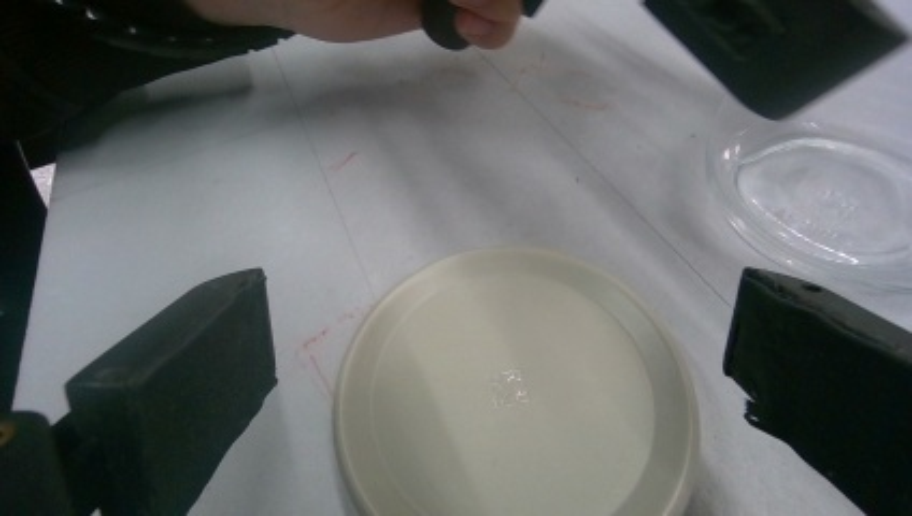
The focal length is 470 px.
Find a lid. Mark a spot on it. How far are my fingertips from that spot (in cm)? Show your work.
Where the fingertips would meet: at (492, 284), depth ≈ 11.2 cm
Lid: at (517, 388), depth ≈ 12.1 cm
Ahead = object depth - fingertip depth = 12.1 - 11.2 = 0.9 cm
Right of the fingertips ≈ 0.7 cm
Down from the fingertips ≈ 2.7 cm
Total distance = sqrt(ahead^2 + right^2 + down^2) = sqrt(0.9^2 + 0.7^2 + 2.7^2) = 2.9 cm
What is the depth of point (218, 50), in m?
0.182
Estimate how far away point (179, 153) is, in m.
0.203
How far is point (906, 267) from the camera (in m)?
0.140
